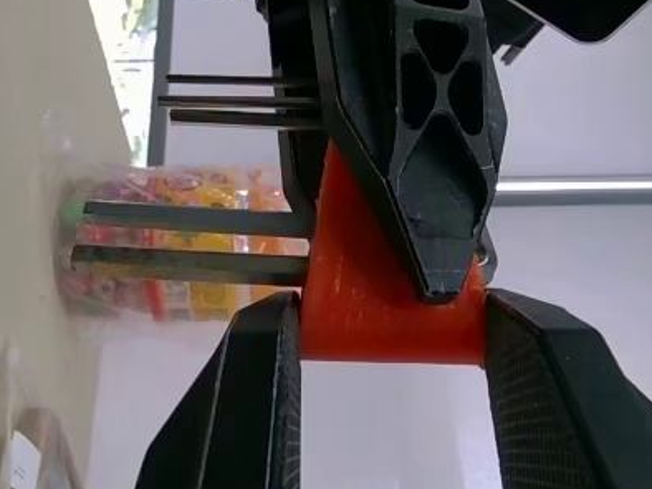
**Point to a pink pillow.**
not in the image

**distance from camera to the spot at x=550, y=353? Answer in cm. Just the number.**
7.5

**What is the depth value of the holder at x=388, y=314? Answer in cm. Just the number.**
9.9

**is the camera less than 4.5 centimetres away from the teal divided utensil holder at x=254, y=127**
not visible

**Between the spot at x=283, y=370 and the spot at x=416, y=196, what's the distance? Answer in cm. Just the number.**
3.4

